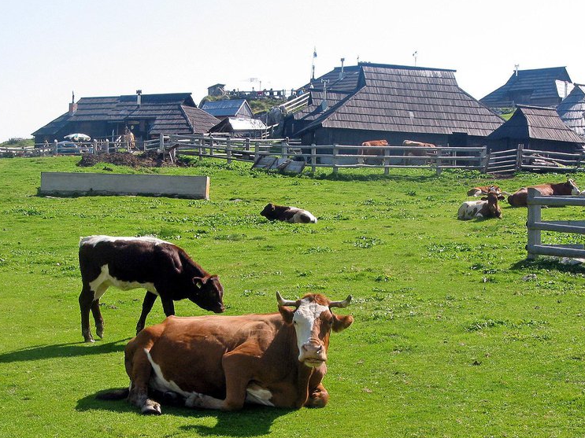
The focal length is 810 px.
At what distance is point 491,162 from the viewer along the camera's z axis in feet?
127

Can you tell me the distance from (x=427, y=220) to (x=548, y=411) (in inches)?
630

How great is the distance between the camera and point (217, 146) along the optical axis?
42.6 m

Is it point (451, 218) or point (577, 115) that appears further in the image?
point (577, 115)

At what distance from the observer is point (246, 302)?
14.0 meters

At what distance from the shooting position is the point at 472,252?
17640 mm

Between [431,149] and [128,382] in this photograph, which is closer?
[128,382]

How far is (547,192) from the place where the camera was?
2737 cm

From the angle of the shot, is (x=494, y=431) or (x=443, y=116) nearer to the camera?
(x=494, y=431)

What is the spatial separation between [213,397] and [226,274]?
26.2 ft

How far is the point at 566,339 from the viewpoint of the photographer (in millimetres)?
10751

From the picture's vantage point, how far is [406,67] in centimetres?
5481

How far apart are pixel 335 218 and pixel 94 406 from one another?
16.4m

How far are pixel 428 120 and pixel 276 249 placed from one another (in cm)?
3363

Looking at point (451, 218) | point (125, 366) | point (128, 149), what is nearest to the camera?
point (125, 366)

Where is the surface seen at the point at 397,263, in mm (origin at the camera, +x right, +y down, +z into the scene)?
(2207, 945, 17037)

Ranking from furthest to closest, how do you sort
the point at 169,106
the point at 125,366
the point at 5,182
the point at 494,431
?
the point at 169,106 → the point at 5,182 → the point at 125,366 → the point at 494,431

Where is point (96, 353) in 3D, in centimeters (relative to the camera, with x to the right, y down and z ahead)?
(-274, 188, 1142)

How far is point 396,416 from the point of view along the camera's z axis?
27.0ft

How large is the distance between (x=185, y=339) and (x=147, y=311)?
10.7ft

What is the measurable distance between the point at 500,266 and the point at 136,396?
9.13 m

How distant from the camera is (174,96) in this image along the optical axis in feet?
241

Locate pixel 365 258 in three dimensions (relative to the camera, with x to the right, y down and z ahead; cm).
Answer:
(162, 87, 1785)
